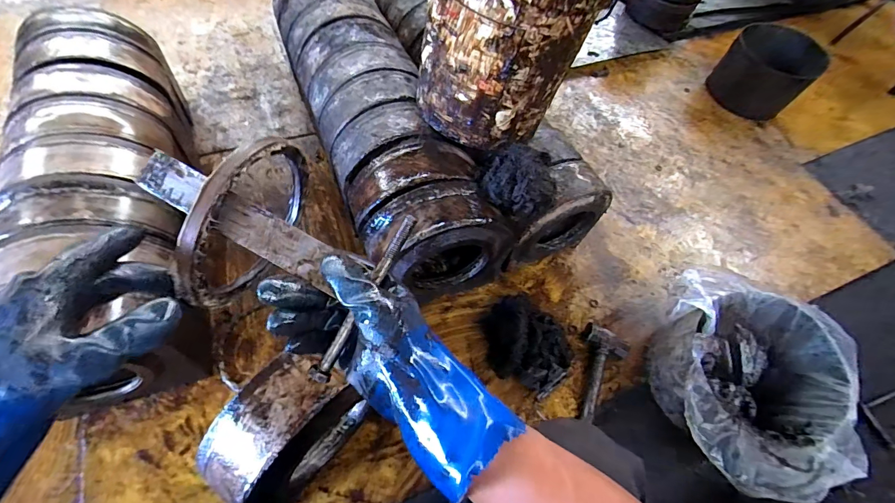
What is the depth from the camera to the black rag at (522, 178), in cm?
77.8
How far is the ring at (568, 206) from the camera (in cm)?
89.7
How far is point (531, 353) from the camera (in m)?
0.808
